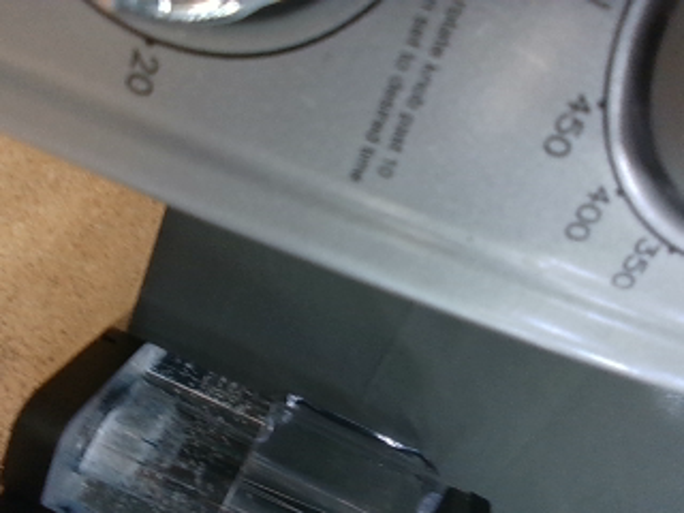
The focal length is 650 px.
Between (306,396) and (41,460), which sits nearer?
(41,460)

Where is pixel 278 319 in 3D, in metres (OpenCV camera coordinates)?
(-0.055, 0.050, 0.494)

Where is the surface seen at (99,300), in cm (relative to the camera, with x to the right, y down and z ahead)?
(-16.6, 3.1, 43.2)

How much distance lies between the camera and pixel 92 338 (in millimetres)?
454

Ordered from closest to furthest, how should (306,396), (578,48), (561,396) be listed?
(578,48) < (561,396) < (306,396)

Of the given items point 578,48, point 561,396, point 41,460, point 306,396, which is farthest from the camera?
point 306,396

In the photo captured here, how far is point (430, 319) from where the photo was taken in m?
0.463

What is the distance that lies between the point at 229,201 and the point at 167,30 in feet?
0.059

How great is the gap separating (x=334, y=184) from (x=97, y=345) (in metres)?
0.427

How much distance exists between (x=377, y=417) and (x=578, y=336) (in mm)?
457

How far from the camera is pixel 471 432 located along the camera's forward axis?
501mm

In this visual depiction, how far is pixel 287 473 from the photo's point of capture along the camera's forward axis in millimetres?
459

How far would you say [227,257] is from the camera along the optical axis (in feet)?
1.576

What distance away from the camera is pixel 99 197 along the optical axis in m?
0.359

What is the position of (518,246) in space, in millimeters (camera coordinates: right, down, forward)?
(18, -1, 70)

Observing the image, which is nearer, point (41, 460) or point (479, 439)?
point (41, 460)

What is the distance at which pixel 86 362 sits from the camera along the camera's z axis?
0.434 metres

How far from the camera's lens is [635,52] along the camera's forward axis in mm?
60

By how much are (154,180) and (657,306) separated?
2.23 inches

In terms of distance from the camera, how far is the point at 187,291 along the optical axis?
501 mm

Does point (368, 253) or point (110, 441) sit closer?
point (368, 253)
